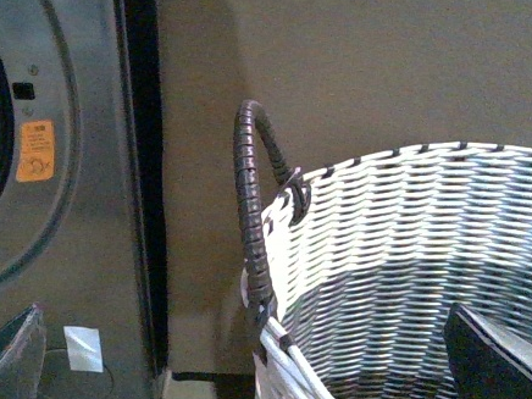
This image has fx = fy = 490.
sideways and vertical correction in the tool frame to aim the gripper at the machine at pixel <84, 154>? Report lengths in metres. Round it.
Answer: 0.11 m to the left, 0.11 m down
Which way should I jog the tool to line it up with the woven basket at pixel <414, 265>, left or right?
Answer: right
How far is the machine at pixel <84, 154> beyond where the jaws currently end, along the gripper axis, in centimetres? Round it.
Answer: 34 cm
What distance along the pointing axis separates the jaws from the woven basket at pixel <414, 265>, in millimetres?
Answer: 311 mm
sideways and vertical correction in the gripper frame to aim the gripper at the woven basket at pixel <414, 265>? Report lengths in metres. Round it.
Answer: 0.21 m to the right, 0.22 m down
